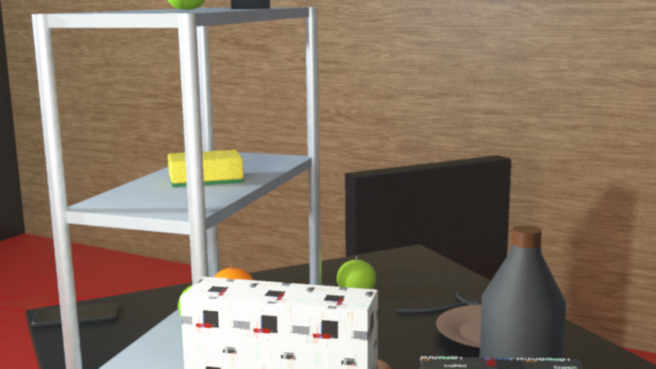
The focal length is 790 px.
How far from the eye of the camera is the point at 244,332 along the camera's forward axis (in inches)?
30.27

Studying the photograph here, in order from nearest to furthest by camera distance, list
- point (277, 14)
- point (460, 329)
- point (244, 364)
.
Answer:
point (244, 364) < point (277, 14) < point (460, 329)

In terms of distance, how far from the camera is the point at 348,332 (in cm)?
74.3

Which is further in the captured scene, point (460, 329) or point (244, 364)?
point (460, 329)

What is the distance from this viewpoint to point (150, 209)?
1.060 meters

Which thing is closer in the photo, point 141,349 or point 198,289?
point 198,289

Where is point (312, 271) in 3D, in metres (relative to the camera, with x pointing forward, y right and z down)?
(1.439, -0.029, 0.158)

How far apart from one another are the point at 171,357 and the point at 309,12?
0.606 meters

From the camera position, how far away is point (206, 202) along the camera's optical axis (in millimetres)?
1094

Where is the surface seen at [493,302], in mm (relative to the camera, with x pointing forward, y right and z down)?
(824, 172, 123)

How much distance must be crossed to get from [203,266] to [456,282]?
2.260 ft

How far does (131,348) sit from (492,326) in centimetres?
64.4

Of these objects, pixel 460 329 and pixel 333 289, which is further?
pixel 460 329

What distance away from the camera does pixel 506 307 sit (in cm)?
81.1

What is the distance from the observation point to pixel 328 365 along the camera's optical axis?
2.481ft

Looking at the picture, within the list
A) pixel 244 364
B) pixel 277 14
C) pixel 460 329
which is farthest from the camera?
pixel 460 329

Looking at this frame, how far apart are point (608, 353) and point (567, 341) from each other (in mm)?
68

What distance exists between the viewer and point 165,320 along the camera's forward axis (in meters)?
1.345

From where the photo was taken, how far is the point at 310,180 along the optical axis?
140.0 cm

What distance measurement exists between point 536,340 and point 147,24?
0.577m

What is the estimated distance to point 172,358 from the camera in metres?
1.203

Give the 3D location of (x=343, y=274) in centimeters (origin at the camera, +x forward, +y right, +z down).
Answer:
(145.8, 2.8, 16.7)

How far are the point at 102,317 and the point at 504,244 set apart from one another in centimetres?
161.8
